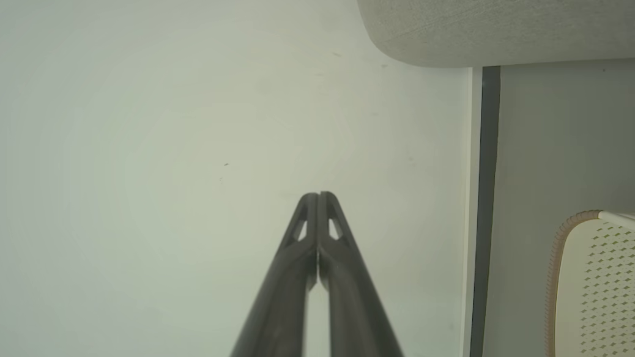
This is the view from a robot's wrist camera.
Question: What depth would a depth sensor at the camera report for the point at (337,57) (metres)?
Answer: 0.567 meters.

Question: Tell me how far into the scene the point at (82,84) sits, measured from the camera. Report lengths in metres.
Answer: 0.534 meters.

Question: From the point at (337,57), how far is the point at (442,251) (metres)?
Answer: 0.474 meters.

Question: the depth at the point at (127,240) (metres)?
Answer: 0.595 meters.

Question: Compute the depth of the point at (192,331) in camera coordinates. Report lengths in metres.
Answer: 0.646 meters.

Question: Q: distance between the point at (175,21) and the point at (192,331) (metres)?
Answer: 0.623 meters.

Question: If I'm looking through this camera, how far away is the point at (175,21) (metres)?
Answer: 0.526 meters.

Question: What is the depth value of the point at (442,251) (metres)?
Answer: 0.659 meters.

